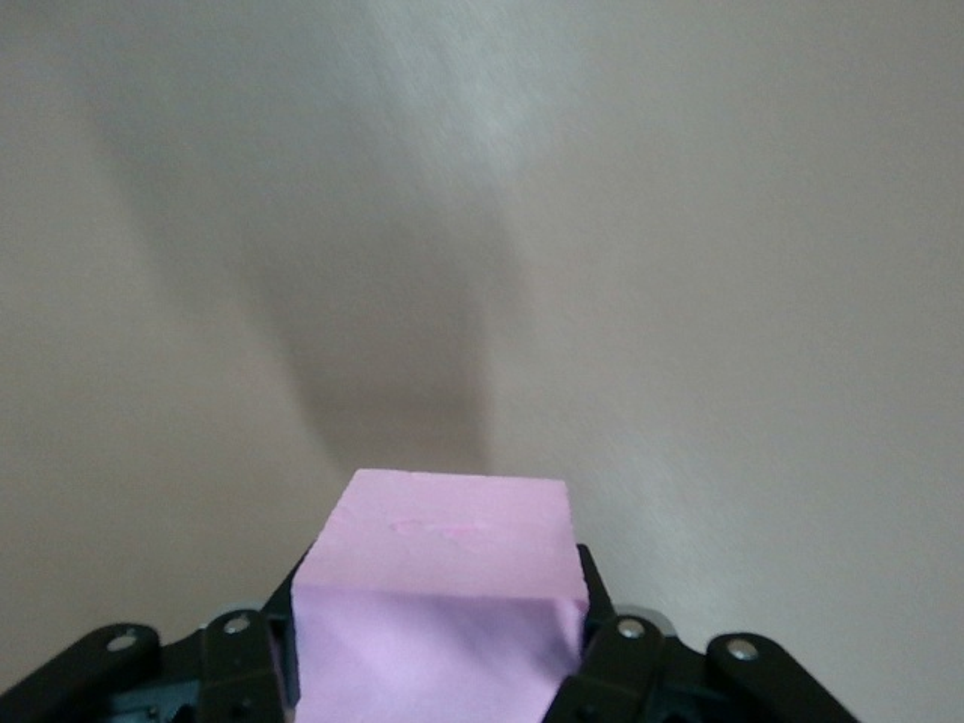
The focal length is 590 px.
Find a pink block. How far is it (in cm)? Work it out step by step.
Position in the image: (440, 601)
Edge pixels: (292, 596), (586, 596)
Span in pixels = 586 - 292 = 294 px
Actual span ≈ 5.9 cm
Depth = focal length × actual span / span in pixels = 590 × 5.9 / 294 = 11.8 cm
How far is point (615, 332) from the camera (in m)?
0.243
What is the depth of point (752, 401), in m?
0.246
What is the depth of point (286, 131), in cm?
23.3
